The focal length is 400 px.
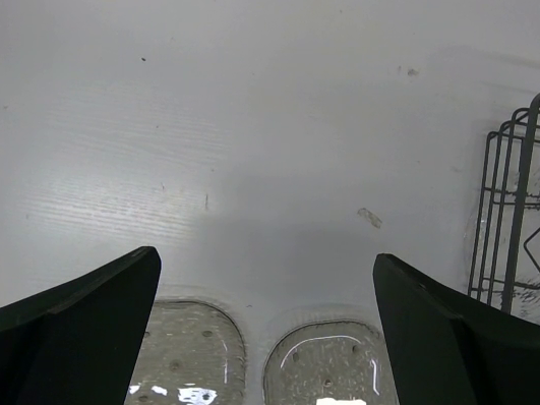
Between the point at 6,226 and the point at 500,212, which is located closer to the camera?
the point at 6,226

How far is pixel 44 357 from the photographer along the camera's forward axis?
8.0cm

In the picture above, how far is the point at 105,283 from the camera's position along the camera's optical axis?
107mm

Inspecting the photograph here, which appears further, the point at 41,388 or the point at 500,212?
the point at 500,212

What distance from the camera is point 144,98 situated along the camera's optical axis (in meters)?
0.406

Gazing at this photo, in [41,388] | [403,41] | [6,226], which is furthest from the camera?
[403,41]

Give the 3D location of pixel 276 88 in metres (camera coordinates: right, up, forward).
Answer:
(0.007, 0.119, 0.421)

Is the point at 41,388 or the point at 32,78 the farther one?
the point at 32,78

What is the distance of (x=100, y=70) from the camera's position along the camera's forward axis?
40.2 centimetres

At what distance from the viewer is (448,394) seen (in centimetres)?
8.2

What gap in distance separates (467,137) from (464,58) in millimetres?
89

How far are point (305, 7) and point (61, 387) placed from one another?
0.428 m

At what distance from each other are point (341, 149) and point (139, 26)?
9.43 inches

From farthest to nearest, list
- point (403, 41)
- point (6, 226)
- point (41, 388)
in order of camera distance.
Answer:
point (403, 41)
point (6, 226)
point (41, 388)

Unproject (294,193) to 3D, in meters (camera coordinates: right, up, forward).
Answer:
(0.026, 0.009, 0.420)

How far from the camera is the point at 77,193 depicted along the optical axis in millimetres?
396

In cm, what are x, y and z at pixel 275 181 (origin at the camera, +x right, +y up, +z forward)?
(0.5, 2.2, 41.8)

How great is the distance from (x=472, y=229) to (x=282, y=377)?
0.265 metres

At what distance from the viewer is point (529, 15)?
0.454 metres

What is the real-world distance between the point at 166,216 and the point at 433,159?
0.294 m

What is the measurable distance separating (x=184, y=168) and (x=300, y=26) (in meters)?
0.193

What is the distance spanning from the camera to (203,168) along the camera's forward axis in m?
0.410

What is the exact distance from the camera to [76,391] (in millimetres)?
93
